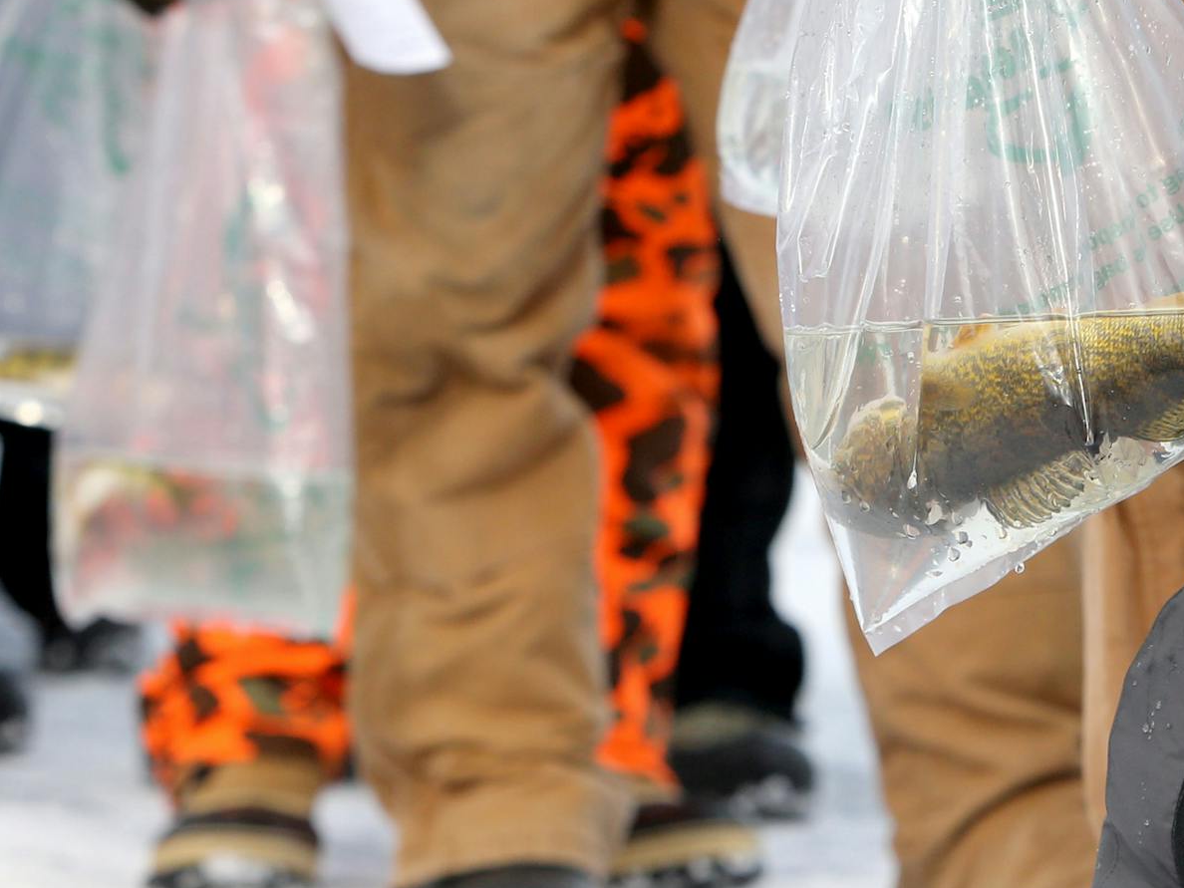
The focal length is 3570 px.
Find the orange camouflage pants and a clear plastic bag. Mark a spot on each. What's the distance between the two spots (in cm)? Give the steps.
Orange camouflage pants: pixel (641, 492), depth ≈ 278.0 cm
Clear plastic bag: pixel (220, 325), depth ≈ 261.1 cm
Gap across the image ≈ 33.4 cm
Depth gap = 278.0 − 261.1 = 16.9 cm
Distance = √(gap across the image² + depth gap²) = √(33.4² + 16.9²) = 37.4 cm
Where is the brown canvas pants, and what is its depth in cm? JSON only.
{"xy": [510, 314], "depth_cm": 246.3}
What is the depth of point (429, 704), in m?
2.483
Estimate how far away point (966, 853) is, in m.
2.342
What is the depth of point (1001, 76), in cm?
177.8
